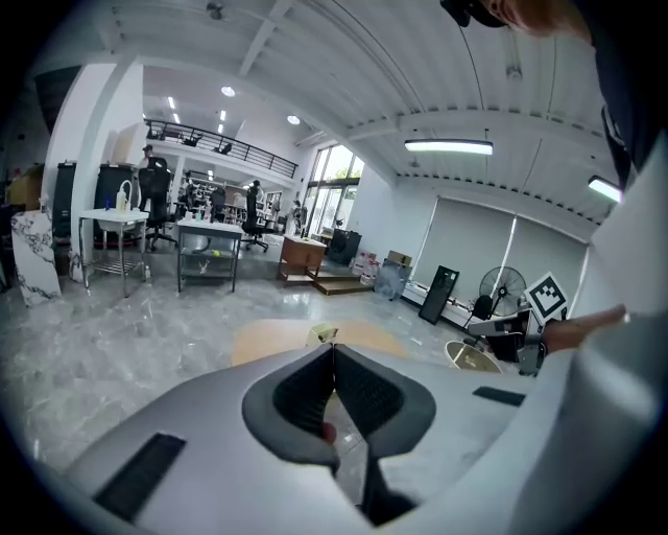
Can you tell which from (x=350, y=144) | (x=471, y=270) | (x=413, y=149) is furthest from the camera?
(x=471, y=270)

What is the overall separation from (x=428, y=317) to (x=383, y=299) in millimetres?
959

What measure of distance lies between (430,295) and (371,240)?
2205 millimetres

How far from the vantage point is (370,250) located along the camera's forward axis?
429.6 cm

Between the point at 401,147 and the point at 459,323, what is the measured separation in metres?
3.644

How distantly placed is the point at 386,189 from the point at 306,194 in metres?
4.136

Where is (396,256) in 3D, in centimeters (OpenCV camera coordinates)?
(153.9, -26.1, 365.1)

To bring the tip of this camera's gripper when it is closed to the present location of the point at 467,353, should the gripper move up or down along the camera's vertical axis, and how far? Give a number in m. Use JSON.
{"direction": "down", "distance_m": 0.800}

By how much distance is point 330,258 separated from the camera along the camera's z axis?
430.3cm

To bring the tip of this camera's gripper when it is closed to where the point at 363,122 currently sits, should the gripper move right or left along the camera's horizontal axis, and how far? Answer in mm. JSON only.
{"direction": "right", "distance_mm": 501}

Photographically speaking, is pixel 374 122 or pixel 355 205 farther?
pixel 355 205

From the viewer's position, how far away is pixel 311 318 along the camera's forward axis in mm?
1825

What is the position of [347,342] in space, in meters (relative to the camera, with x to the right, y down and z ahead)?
(0.086, 0.442, 0.875)

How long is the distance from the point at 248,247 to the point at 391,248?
329.3 cm

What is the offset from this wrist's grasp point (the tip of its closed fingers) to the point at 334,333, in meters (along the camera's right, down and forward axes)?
(0.003, 0.285, 0.654)

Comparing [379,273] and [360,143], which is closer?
[360,143]

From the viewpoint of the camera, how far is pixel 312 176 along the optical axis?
262.68 inches

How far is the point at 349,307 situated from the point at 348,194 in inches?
175.98

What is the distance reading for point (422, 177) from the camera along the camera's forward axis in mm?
3182

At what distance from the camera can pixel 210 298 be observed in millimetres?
1502

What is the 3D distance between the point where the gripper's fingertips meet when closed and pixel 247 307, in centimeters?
182.8

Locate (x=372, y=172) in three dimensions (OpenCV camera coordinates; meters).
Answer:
(1.200, -2.862, 4.286)

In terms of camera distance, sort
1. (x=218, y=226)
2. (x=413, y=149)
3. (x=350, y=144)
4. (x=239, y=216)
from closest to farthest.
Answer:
(x=218, y=226) < (x=413, y=149) < (x=350, y=144) < (x=239, y=216)

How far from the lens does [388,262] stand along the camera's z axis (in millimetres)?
3298

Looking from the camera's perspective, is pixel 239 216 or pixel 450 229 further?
pixel 239 216

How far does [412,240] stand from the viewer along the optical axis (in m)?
3.515

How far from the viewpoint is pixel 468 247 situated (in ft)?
9.080
